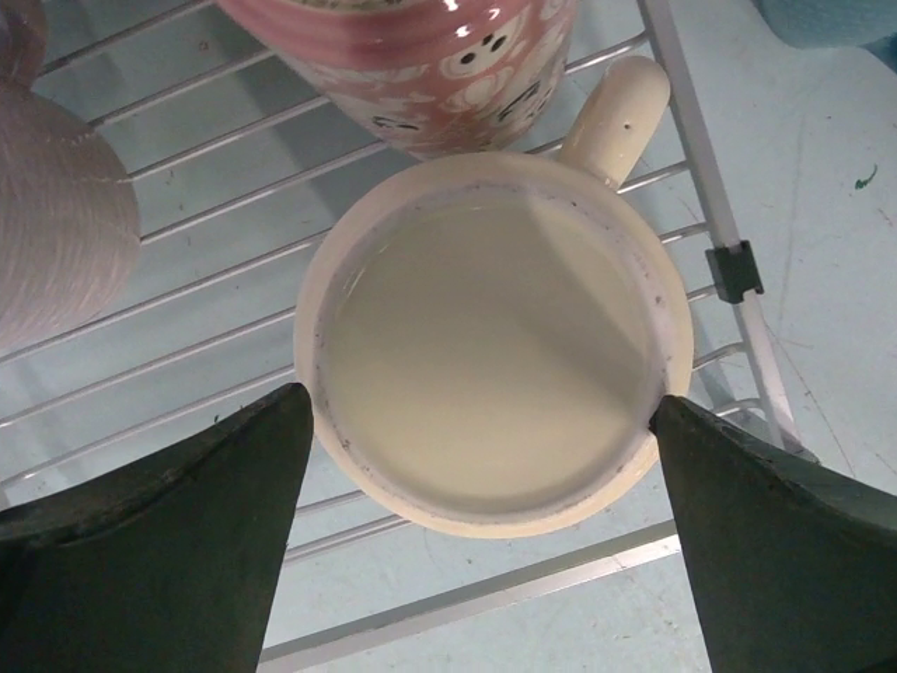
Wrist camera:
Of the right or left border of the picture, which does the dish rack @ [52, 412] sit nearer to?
left
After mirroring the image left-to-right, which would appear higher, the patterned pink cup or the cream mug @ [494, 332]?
the patterned pink cup
